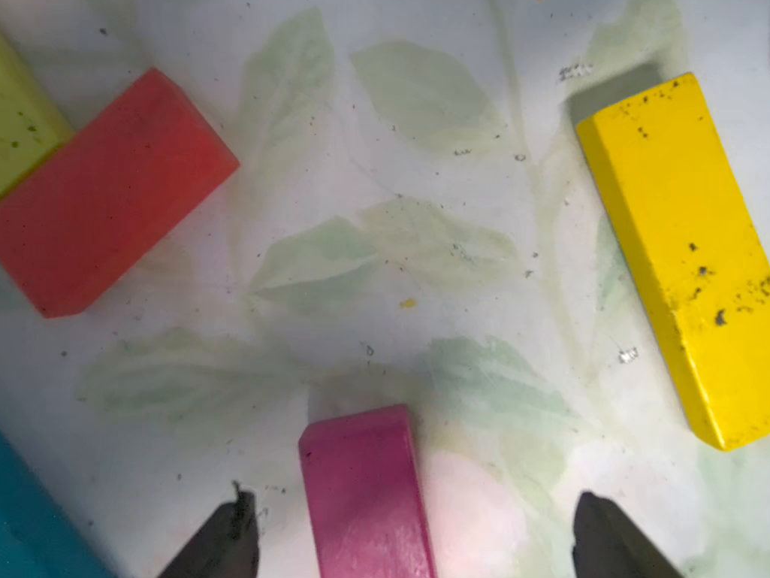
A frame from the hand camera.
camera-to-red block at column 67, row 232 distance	12.3 cm
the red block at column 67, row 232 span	5.8 cm
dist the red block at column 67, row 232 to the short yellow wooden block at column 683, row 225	15.2 cm
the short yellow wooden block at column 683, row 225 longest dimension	8.7 cm
